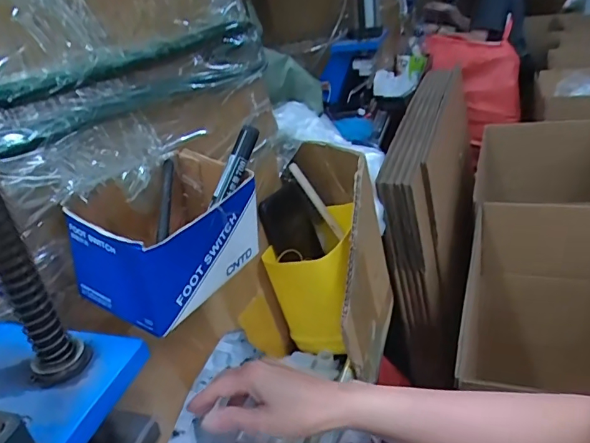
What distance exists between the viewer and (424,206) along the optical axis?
924mm

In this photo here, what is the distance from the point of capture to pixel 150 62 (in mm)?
386

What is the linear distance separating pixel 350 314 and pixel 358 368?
0.064 metres

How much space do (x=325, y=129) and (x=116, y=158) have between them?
2.454 ft

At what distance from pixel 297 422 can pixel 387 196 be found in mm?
499

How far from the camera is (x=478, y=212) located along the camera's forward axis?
42.00 inches

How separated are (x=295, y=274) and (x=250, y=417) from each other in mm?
159

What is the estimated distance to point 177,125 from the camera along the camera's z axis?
1.364 ft

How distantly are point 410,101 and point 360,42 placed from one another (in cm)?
30.9

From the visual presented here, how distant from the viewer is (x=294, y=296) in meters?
0.519

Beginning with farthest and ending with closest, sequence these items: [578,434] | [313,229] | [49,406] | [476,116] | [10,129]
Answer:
1. [476,116]
2. [313,229]
3. [578,434]
4. [10,129]
5. [49,406]

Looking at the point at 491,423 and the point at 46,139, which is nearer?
the point at 46,139

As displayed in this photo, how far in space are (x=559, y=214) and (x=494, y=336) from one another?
40.7 centimetres

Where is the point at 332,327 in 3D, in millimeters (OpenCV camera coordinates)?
(41, 116, 514)

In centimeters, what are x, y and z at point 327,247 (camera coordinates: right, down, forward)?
(4.2, 3.4, 61.2)

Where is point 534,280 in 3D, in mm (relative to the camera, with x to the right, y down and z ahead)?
(590, 145, 1155)

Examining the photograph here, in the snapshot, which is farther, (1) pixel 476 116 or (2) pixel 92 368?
(1) pixel 476 116

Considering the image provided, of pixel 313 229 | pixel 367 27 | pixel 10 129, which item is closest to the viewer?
pixel 10 129

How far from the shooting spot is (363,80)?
1.205 metres

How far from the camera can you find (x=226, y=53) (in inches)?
18.75

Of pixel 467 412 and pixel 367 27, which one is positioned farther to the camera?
pixel 367 27

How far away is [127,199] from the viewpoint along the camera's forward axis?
36.2 cm

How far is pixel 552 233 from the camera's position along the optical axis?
1062mm
